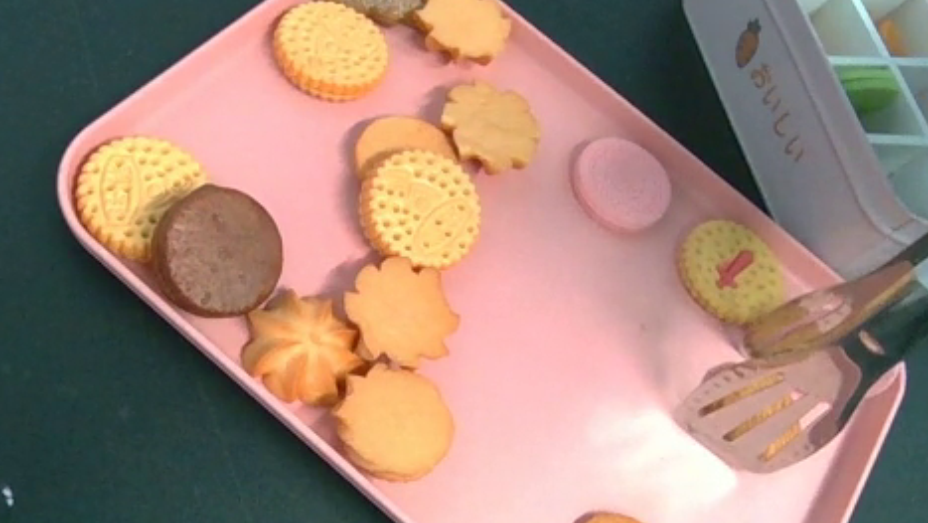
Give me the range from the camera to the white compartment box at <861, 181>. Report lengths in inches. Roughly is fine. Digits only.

14

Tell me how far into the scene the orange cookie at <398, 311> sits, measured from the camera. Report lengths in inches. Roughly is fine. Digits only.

12

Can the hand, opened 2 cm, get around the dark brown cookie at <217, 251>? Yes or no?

no

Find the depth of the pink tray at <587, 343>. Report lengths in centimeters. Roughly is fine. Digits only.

34

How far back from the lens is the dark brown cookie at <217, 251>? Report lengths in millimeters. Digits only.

286

